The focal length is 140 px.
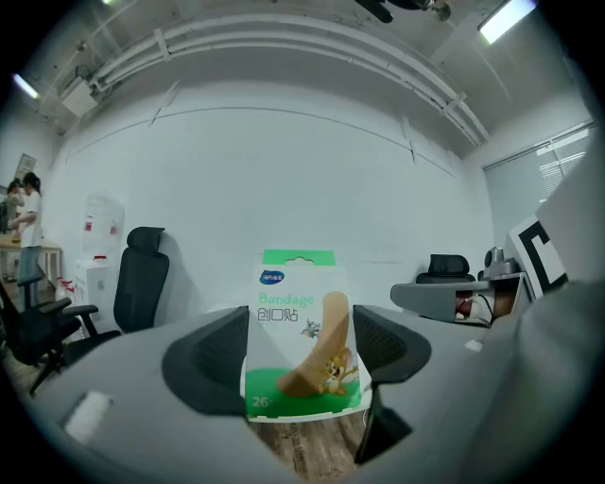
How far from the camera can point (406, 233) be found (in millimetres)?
979

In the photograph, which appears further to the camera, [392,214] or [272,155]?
[392,214]

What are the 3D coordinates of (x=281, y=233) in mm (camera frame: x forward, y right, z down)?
(823, -124, -34)

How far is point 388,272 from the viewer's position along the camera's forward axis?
92.4 centimetres

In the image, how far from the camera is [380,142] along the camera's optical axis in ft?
3.353

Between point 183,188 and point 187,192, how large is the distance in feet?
0.150

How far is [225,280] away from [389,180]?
1.375 metres

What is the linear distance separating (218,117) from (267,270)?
135.2cm

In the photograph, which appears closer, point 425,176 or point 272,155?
point 272,155

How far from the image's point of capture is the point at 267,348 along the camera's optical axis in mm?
70

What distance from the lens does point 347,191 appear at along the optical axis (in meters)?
0.917

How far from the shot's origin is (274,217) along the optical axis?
82.3 cm

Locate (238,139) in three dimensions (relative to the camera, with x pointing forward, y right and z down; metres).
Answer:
(0.820, -0.442, -0.697)

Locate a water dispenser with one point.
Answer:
[99, 226]

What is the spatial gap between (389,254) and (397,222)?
26.0 centimetres

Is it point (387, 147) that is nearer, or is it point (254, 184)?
point (254, 184)

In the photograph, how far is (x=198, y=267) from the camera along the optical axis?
72.7 cm

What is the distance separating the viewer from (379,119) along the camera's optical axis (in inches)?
41.77
